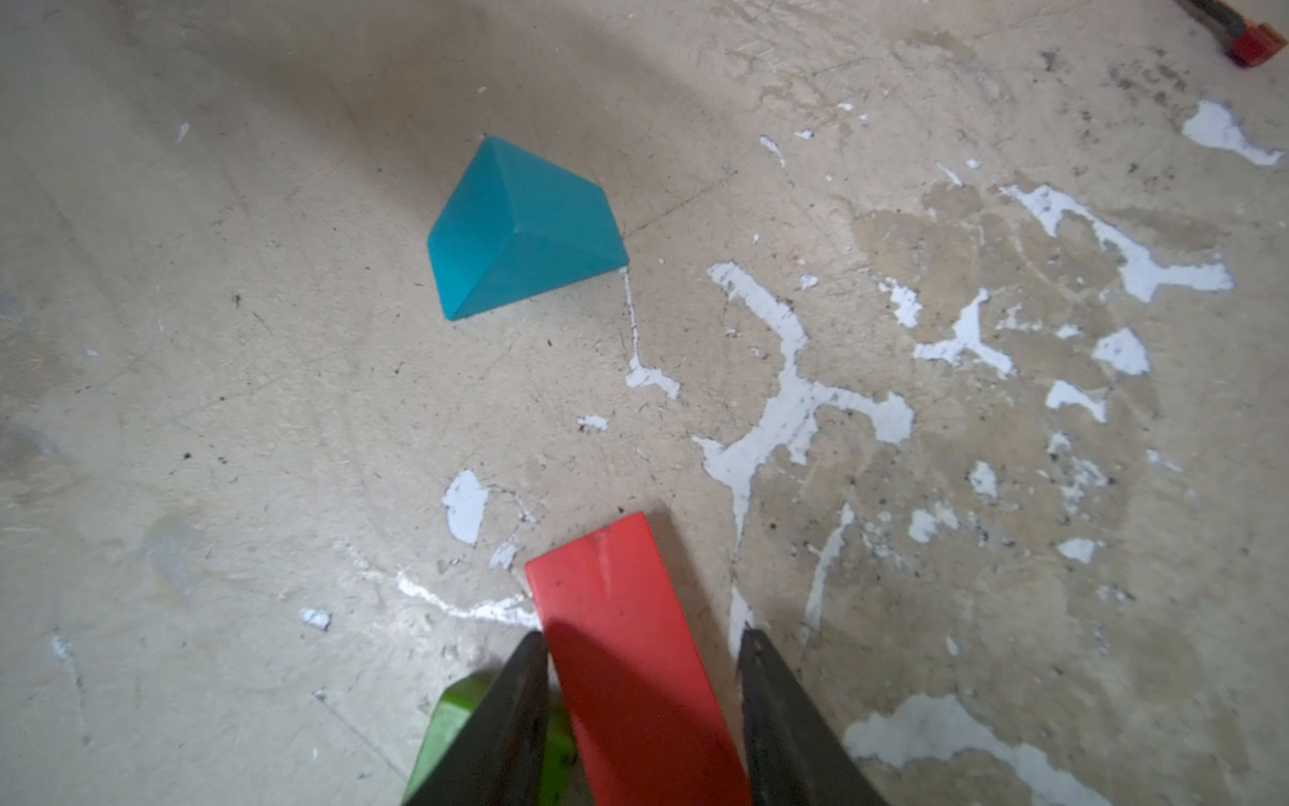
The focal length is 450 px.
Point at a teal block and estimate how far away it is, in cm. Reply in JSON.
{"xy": [520, 230], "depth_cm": 11.2}
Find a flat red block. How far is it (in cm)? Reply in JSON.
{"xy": [628, 641], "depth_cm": 9.7}
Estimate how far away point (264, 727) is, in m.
0.106
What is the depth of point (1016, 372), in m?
0.131
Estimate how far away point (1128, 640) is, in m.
0.110
